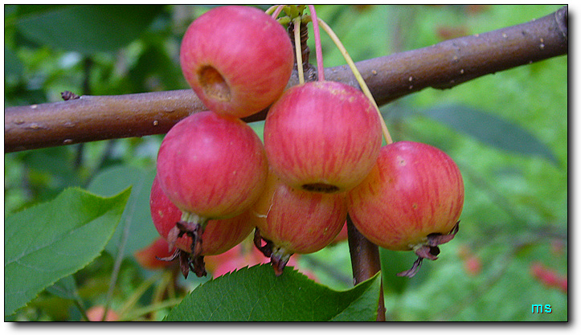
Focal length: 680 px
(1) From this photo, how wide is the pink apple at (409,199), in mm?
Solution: 26 mm
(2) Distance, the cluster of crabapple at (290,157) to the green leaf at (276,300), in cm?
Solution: 4.3 cm
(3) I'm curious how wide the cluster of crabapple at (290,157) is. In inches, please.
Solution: 2.6 in
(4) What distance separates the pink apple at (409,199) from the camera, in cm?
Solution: 16.1 cm
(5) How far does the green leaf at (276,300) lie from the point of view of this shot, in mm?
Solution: 175 mm
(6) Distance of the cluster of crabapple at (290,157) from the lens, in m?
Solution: 0.152 m
